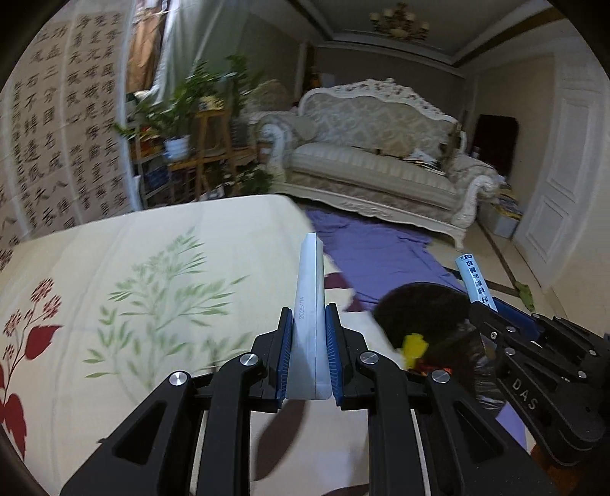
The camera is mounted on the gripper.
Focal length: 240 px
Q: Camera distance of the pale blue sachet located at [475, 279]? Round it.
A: about 15 centimeters
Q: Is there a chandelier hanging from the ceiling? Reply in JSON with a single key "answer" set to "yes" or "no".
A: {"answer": "yes"}
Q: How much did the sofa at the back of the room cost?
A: I can't tell what the sofa cost from a photo.
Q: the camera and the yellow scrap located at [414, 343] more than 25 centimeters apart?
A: yes
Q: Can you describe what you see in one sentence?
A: My black gripper holds a slim pale packet over a table covered in a plant-patterned cloth, with another gripper holding a blue-and-white packet on the right, and a carved white sofa, potted plants and a hanging with Chinese characters in the room beyond.
